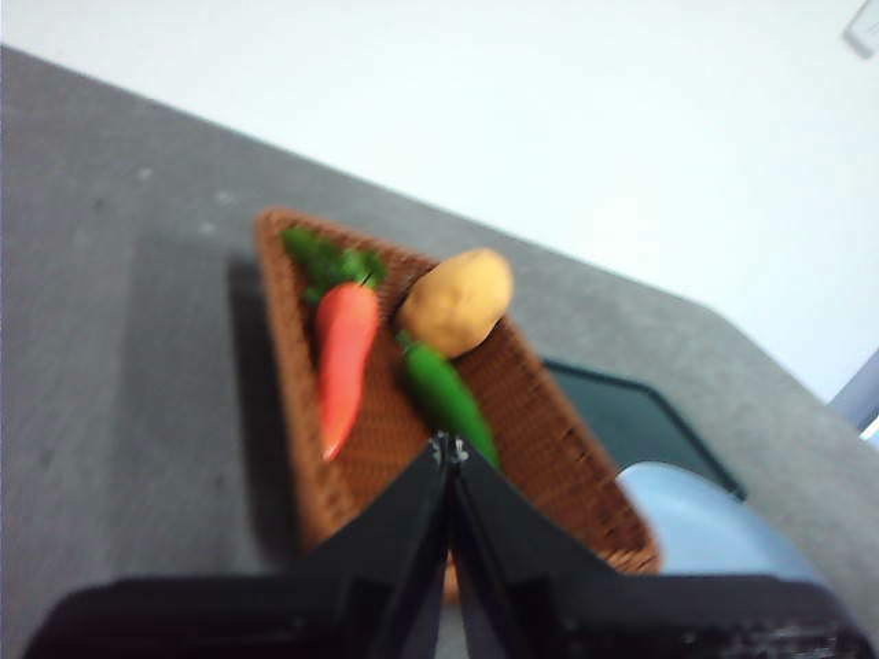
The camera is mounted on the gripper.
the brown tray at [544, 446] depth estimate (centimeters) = 39
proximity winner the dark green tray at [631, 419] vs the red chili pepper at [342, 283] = red chili pepper
